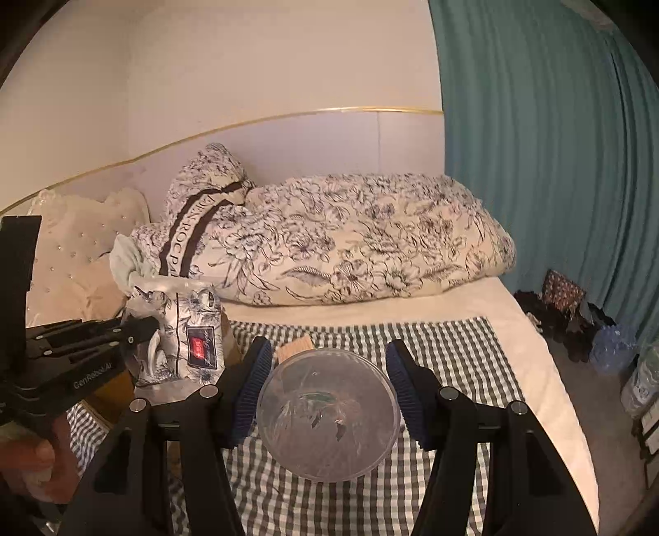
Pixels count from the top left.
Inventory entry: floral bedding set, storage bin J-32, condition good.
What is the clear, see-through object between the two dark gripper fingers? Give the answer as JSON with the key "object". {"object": "clear plastic container"}
In this photo, does the surface at (x=163, y=270) lie less than 100 cm from the point the shot was taken from? Return JSON. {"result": true}
For the checked cloth at (x=453, y=346) and the surface at (x=247, y=182), which is farther from the camera? Return JSON. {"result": "surface at (x=247, y=182)"}
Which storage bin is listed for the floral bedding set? The floral bedding set is listed in storage bin J-32.
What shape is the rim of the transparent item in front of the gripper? The rim is round.
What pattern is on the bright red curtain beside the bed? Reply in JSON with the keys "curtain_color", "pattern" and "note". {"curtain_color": "teal", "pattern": "plain", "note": "The curtain is not red; it is a plain teal colour."}
